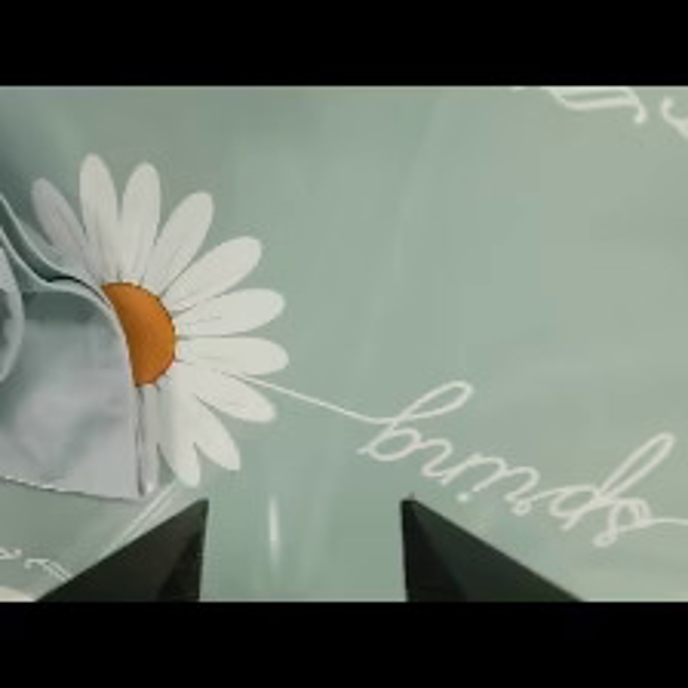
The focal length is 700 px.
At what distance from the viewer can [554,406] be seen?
0.778ft

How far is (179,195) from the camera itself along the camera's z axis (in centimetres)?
24.6

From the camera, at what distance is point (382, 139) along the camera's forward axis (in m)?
0.222

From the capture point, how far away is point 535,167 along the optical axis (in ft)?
0.700

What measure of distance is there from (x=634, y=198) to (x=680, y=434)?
7.8 centimetres

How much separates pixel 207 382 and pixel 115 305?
45 millimetres

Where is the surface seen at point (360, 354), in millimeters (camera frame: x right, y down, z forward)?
(22, -10, 249)

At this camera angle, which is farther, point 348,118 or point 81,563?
point 81,563

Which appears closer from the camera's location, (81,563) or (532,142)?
(532,142)

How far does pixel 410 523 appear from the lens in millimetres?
184

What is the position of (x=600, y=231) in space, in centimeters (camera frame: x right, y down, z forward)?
(9.2, -4.6, 21.5)

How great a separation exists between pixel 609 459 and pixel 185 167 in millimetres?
175

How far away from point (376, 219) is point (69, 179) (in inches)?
4.44

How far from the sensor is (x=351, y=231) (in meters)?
0.234

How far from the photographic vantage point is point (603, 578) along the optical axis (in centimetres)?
25.5

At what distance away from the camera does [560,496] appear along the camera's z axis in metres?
0.248

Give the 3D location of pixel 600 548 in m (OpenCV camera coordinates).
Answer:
(0.107, 0.059, 0.251)

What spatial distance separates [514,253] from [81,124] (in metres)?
0.154

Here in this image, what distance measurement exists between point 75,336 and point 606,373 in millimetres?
191

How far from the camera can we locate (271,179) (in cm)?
23.5
